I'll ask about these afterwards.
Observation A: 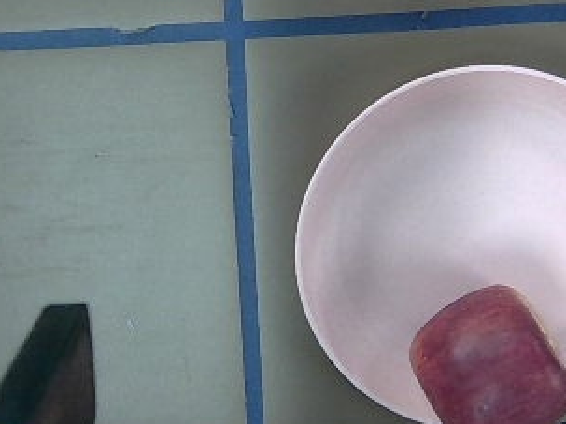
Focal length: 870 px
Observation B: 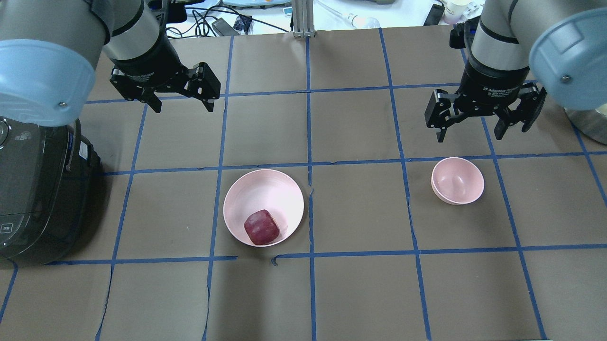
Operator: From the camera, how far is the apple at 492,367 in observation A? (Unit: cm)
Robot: The camera is 43.0 cm from the apple at 492,367 in observation A.
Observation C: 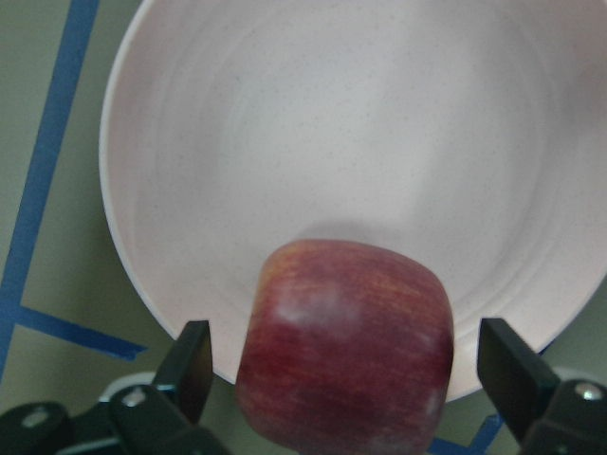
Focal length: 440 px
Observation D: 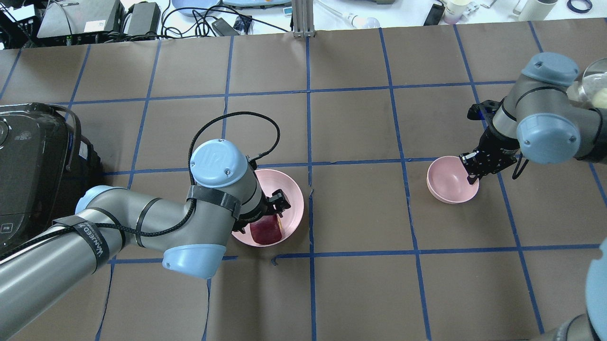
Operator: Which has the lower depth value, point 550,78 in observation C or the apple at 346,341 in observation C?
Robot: Going with the apple at 346,341 in observation C.
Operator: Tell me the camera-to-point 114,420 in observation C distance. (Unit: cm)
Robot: Close to 9.1 cm.
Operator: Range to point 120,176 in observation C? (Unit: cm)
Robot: Estimated at 15.9 cm.
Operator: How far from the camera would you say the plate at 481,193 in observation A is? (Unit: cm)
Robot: 47.5 cm.
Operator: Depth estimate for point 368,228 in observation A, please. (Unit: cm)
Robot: I'd estimate 47.8 cm.
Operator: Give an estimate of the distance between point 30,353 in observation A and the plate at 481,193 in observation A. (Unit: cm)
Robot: It comes to 37.7 cm.
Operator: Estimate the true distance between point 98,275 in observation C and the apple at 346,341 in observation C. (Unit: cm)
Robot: Best guess: 12.2 cm.
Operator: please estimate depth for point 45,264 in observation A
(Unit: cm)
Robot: Roughly 49.1 cm.
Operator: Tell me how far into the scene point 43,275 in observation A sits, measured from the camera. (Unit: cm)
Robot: Its depth is about 49.2 cm.
